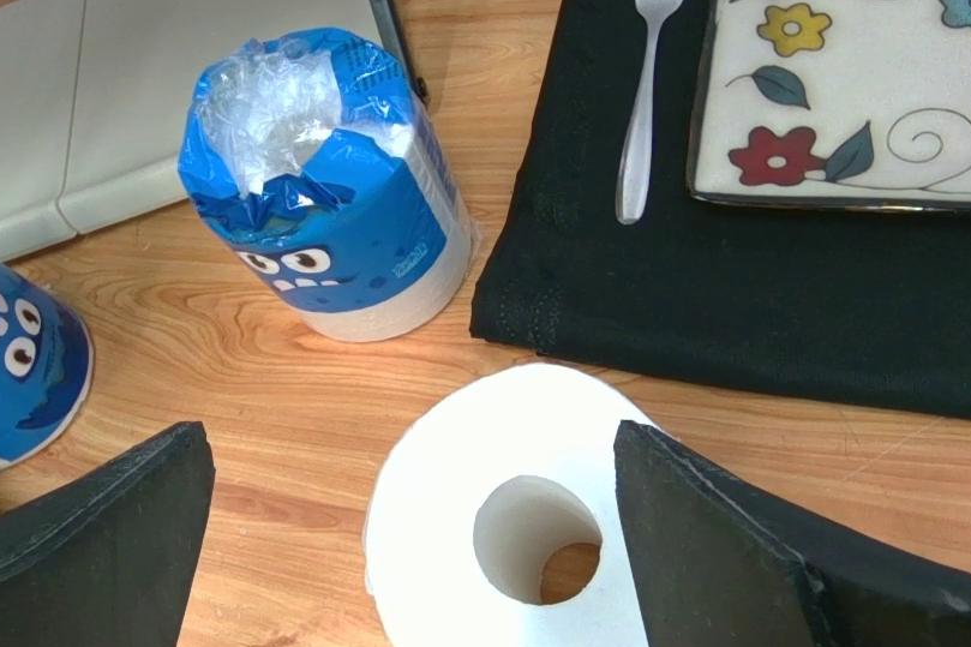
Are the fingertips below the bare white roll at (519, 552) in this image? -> no
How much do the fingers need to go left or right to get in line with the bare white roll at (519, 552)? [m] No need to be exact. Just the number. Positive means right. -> 0.04
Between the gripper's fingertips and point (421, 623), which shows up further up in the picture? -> the gripper's fingertips
